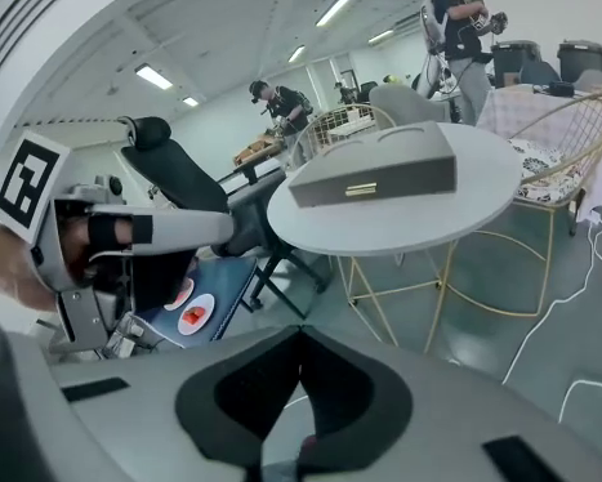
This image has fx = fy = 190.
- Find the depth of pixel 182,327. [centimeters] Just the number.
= 55.0
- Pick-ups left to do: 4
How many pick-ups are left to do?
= There are 4 pick-ups left to do.
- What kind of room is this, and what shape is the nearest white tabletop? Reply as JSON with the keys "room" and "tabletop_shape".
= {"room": "indoor workspace", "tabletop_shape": "round"}
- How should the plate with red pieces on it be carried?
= Keep it level and move slowly.
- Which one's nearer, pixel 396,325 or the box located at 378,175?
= box located at 378,175
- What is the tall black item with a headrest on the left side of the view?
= It is a black office chair with a headrest.
